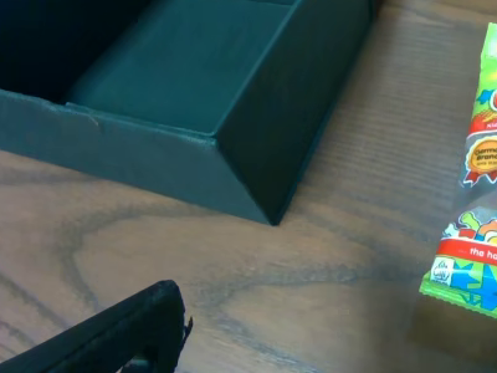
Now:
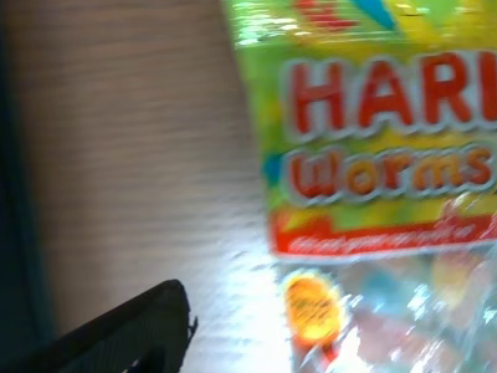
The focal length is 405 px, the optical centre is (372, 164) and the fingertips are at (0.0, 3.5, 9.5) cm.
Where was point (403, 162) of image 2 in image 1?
out of view
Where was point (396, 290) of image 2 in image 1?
out of view
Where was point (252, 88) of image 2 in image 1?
[482, 70]
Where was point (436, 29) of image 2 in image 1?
out of view
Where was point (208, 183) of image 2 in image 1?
[436, 107]
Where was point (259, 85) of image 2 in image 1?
[487, 69]
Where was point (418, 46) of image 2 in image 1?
out of view
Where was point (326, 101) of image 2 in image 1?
out of view
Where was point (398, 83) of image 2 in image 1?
out of view
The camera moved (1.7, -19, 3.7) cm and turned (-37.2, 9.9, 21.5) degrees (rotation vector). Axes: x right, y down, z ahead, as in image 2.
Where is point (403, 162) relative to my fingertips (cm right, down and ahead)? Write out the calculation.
In image 1: out of view, so can't triangulate
Estimated depth ≈ 12.5 cm
Right of the camera = (x - centre x) * depth / focal length = (403 - 372) * 12.5 / 405 = 1.0 cm
Down from the camera = (y - centre y) * depth / focal length = (162 - 164) * 12.5 / 405 = -0.1 cm
From the fingertips = (right, down, depth) - fingertips = (1.0, -0.1, 12.5) - (0.0, 3.5, 9.5) = (1.0, -3.6, 3.0) cm
Between the fingers? no
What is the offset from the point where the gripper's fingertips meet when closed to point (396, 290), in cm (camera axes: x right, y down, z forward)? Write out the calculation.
In image 1: out of view, so can't triangulate
Estimated depth ≈ 12.7 cm
Right of the camera = (x - centre x) * depth / focal length = (396 - 372) * 12.7 / 405 = 0.8 cm
Down from the camera = (y - centre y) * depth / focal length = (290 - 164) * 12.7 / 405 = 4.0 cm
From the fingertips = (right, down, depth) - fingertips = (0.8, 4.0, 12.7) - (0.0, 3.5, 9.5) = (0.8, 0.5, 3.2) cm
Between the fingers? no
